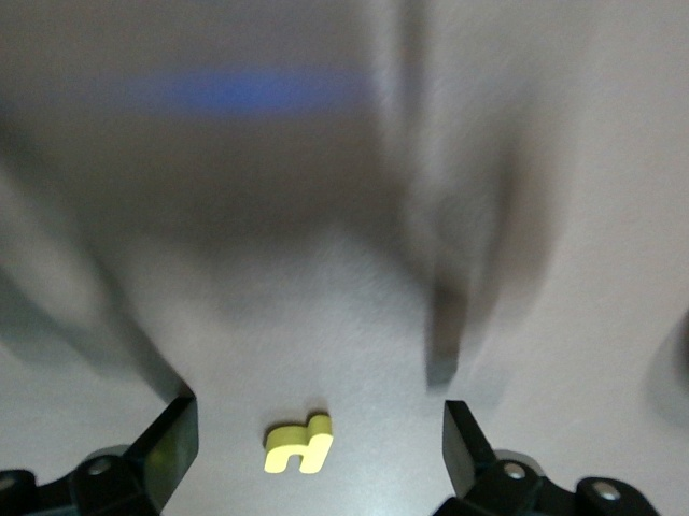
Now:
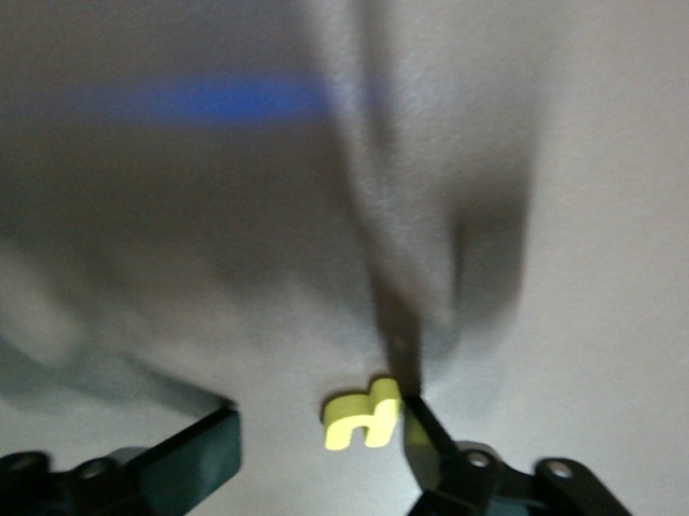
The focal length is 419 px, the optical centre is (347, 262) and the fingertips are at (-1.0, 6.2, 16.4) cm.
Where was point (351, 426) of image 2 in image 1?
[288, 453]
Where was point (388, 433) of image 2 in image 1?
[320, 463]
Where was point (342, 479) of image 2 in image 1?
[278, 498]
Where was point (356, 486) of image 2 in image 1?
[291, 506]
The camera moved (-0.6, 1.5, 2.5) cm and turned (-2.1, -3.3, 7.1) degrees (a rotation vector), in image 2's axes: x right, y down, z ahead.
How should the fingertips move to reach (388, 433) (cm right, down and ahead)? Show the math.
Same point in image 1: (320, 463)
Lens distortion: small
With the camera's turn undone = (320, 463) rotated by (2.1, 3.3, -7.1) degrees = (368, 445)
Parallax in x = 368 - 388 = -20 px
Pixels from centre = 368 - 347 = 21 px
Depth = (focal length * move right - pixels from centre * move ahead) / parallax = (419 * (-0.6) - 21 * 2.5) / (-20) = (-251.4 - 52.5) / (-20) = -303.9 / (-20) = 15.2 cm
Right of the camera = (x - centre x) * depth / focal length = (388 - 347) * 15.2 / 419 = 1.5 cm
Down from the camera = (y - centre y) * depth / focal length = (433 - 262) * 15.2 / 419 = 6.2 cm
Offset = (right, down, depth) - fingertips = (1.5, 6.2, 15.2) - (-1.0, 6.2, 16.4) = (2.5, 0.0, -1.2) cm
Is that point where the fingertips would close? maybe
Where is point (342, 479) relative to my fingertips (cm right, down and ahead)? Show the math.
Same point in image 1: (278, 498)
Lens distortion: small, but the parallax is too slight for a reliable depth
Depth by eye ~ 18.9 cm
Right of the camera = (x - centre x) * depth / focal length = (342 - 347) * 18.9 / 419 = -0.2 cm
Down from the camera = (y - centre y) * depth / focal length = (479 - 262) * 18.9 / 419 = 9.8 cm
Offset = (right, down, depth) - fingertips = (-0.2, 9.8, 18.9) - (-1.0, 6.2, 16.4) = (0.8, 3.6, 2.5) cm
Is that point where the fingertips would close? no
